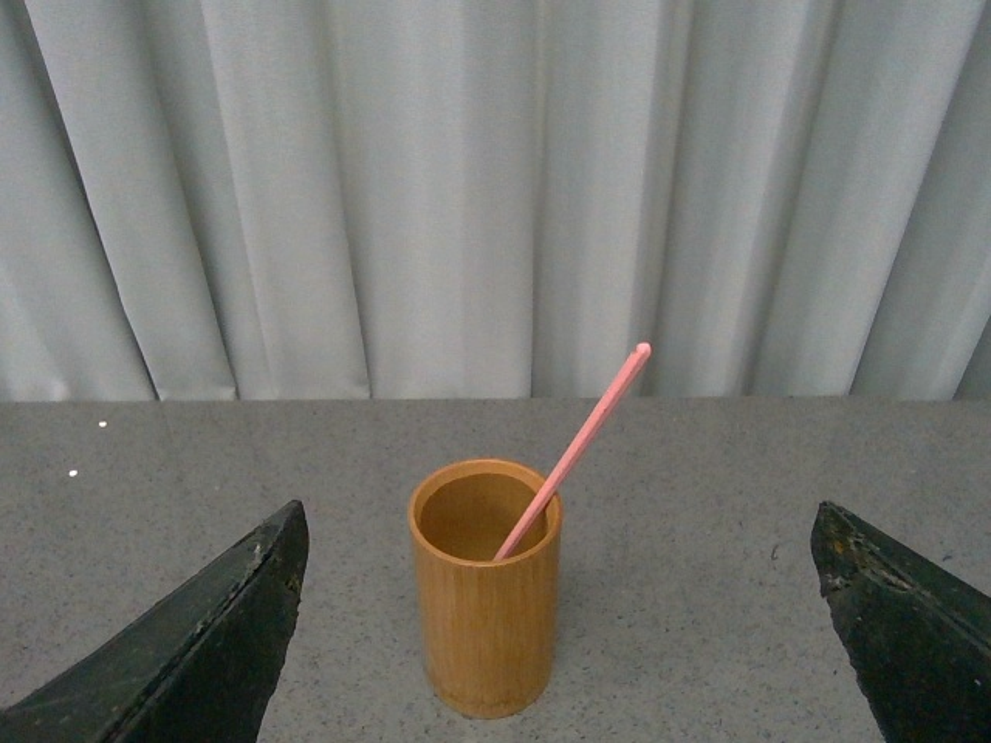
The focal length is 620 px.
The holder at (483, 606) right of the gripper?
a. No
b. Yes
a.
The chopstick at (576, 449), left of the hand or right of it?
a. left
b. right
b.
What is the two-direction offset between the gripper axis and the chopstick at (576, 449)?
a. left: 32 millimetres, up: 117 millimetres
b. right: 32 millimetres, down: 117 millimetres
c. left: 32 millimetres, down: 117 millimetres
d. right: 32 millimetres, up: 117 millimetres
b.
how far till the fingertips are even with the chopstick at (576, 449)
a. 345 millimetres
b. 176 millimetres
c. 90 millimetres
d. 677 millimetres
b.
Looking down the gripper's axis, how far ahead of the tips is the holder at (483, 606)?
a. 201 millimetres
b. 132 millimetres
b.
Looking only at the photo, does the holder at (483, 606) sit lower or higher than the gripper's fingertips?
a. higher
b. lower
b.
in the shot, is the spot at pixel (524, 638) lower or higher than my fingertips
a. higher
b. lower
b.
